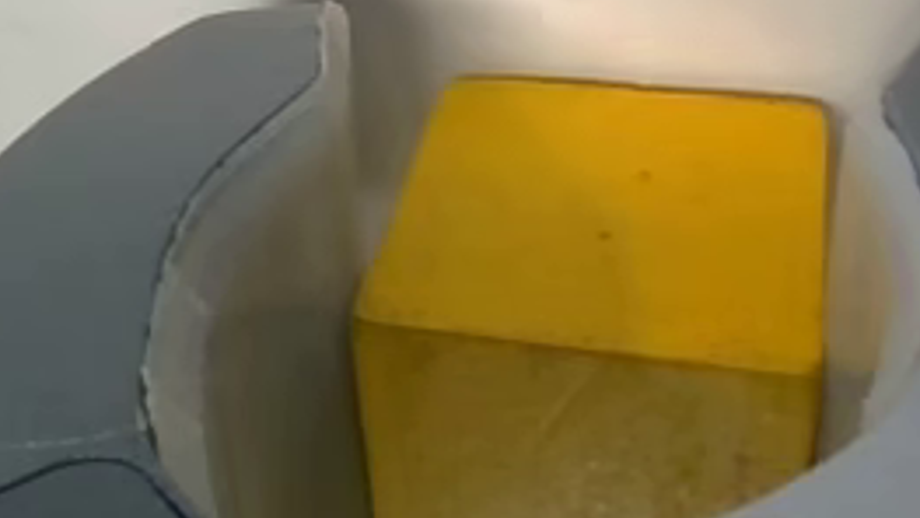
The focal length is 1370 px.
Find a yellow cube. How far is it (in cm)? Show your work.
Pixel: (589, 330)
Endpoints: (355, 322), (820, 322)
Size in the image = 820 - 355 = 465 px
Physical size ≈ 3.9 cm
Depth = focal length * physical size / size in the image = 1370 * 3.9 / 465 = 11.5 cm
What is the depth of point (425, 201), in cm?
13.1
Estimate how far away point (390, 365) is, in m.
0.121
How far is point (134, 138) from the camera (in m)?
0.101
